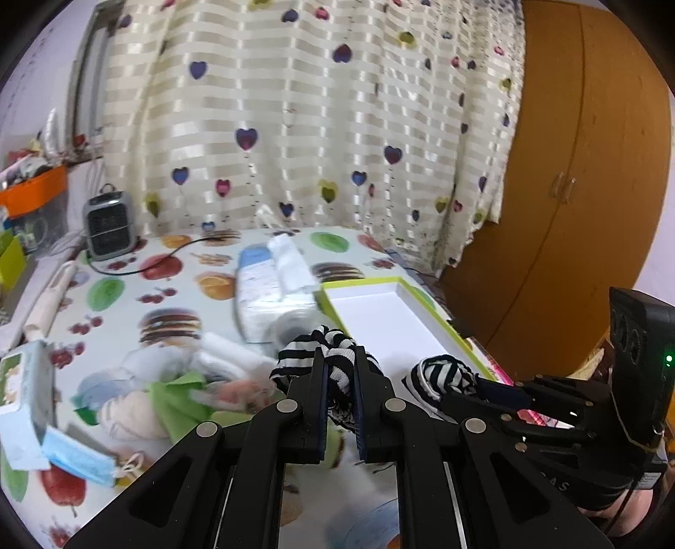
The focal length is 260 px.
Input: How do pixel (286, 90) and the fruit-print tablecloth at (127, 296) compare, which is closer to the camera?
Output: fruit-print tablecloth at (127, 296)
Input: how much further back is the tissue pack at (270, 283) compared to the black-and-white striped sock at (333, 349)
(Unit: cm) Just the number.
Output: 18.9
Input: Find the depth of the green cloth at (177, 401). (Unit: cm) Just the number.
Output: 17.9
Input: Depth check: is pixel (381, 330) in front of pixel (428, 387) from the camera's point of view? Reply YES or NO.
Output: NO
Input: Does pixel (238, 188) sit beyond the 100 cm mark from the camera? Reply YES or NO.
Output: NO
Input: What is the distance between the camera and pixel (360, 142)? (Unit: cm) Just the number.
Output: 65.3
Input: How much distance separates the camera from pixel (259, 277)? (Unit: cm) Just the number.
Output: 32.0
